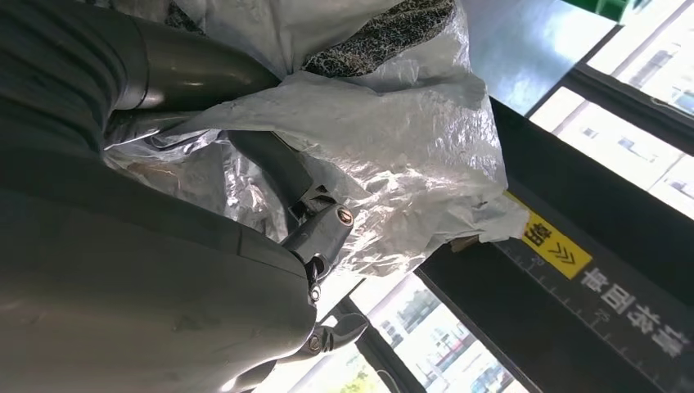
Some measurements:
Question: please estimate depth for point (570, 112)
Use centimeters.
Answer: 325.8

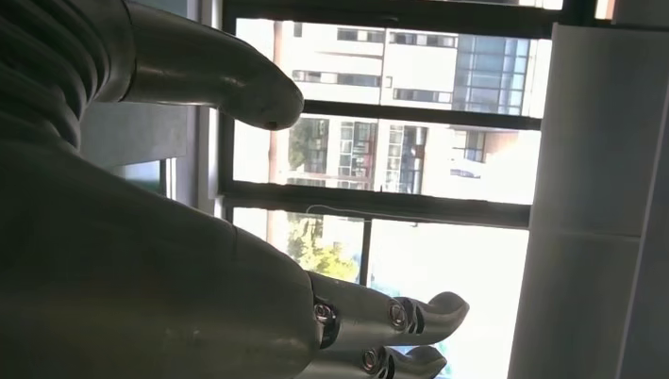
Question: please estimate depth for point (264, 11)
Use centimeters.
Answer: 238.8

